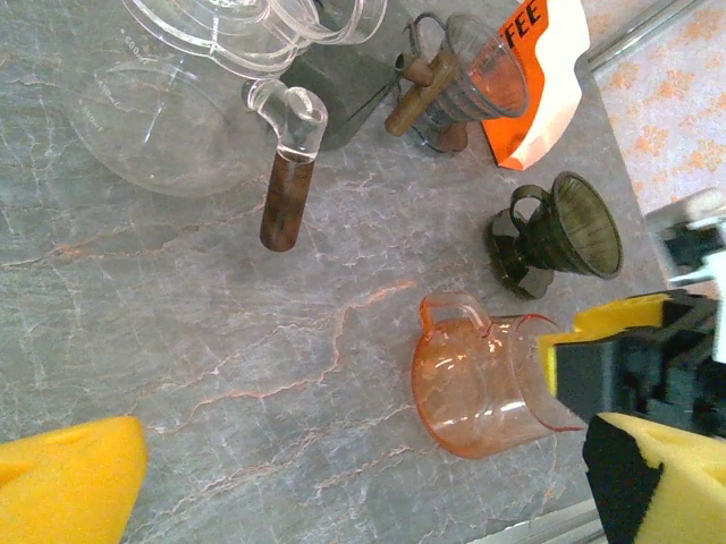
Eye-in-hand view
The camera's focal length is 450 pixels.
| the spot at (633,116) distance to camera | 80.3 centimetres |
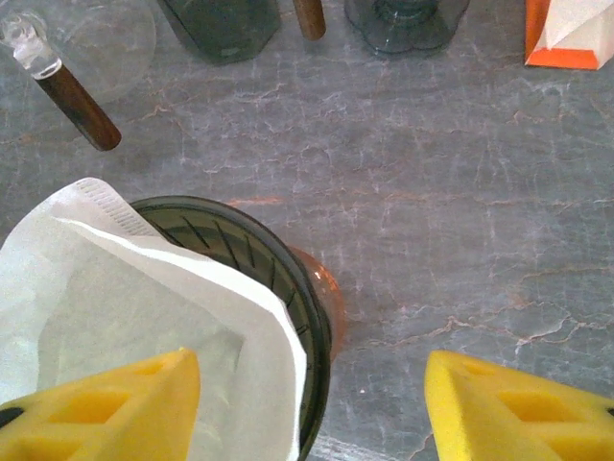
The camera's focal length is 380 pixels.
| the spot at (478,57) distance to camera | 29.4 centimetres |
